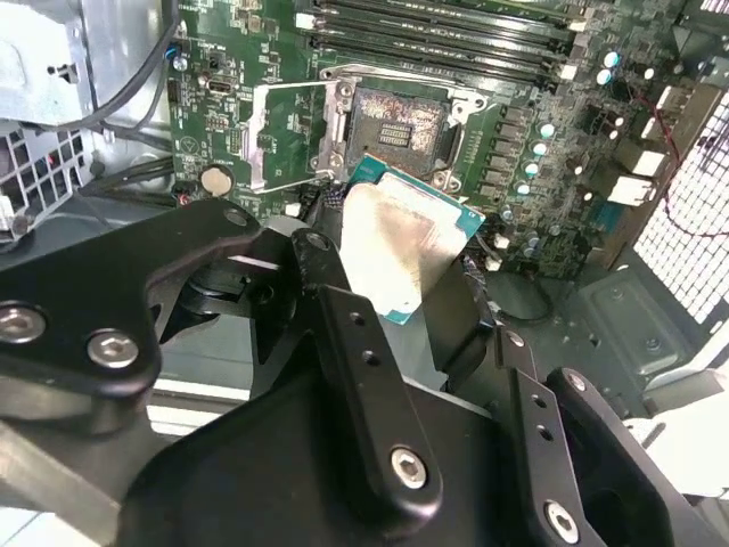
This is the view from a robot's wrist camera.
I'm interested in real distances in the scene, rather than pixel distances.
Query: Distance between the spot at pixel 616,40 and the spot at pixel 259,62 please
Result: 8.1 inches
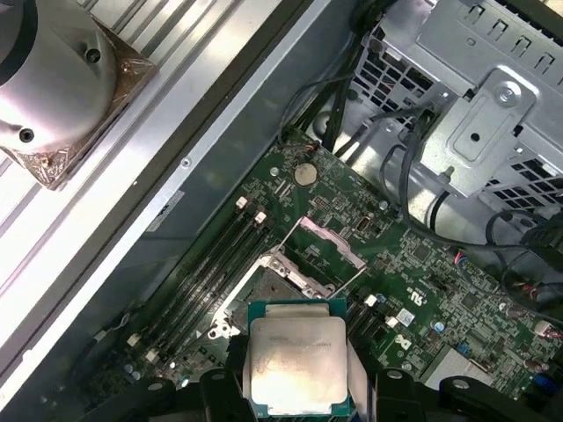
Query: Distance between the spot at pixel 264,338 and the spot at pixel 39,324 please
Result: 4.1 inches
